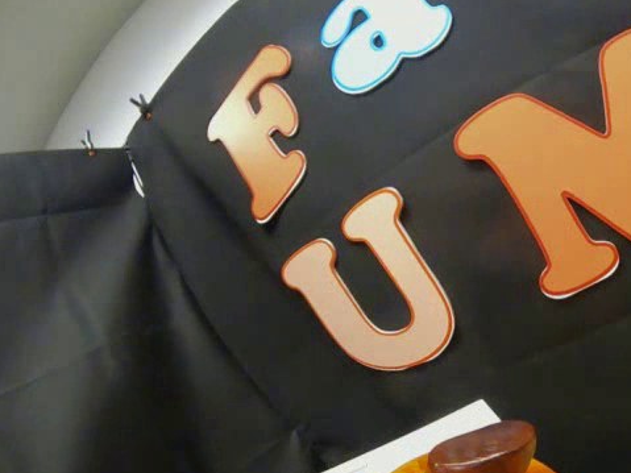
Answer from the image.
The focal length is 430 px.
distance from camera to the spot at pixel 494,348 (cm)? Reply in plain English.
Maybe 57.9 cm.
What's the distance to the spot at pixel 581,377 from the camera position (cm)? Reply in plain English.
49.6 cm.
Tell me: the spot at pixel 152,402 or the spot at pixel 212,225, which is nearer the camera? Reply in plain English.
It's the spot at pixel 152,402.
